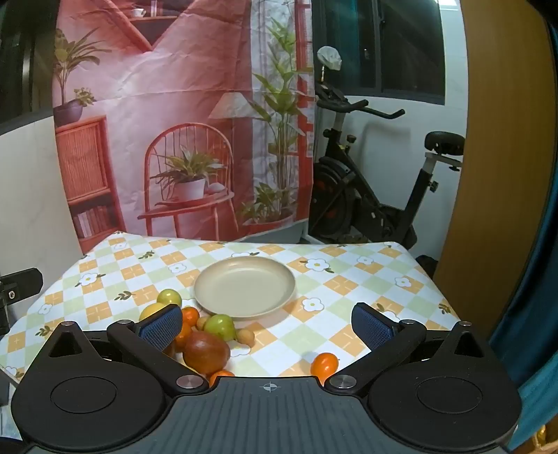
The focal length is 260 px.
Input: Compared with pixel x=188, y=260, is pixel x=221, y=283 farther from the camera?
a. Yes b. No
Output: b
Input: Compute the depth of pixel x=340, y=140 in camera coordinates.
a. 286.7 centimeters b. 143.0 centimeters
Output: b
Input: Camera-to-pixel x=406, y=136 range?
a. 236.8 centimeters b. 123.4 centimeters
Output: b
Input: How far off is pixel x=71, y=238 from whoever took this picture?
a. 162.8 centimeters b. 103.8 centimeters
Output: b
Input: Please tell me the depth of pixel x=475, y=122 as seen from the camera.
a. 89.1 centimeters b. 52.1 centimeters
Output: b
Input: How far back from the lens is pixel x=122, y=203?
a. 90.5 centimeters b. 22.8 centimeters c. 11.4 centimeters d. 45.4 centimeters
Output: a
Input: Please compute the straight-line distance between pixel x=406, y=136 and pixel x=221, y=283.
a. 270.4 centimeters b. 189.3 centimeters c. 386.2 centimeters d. 132.6 centimeters
Output: d
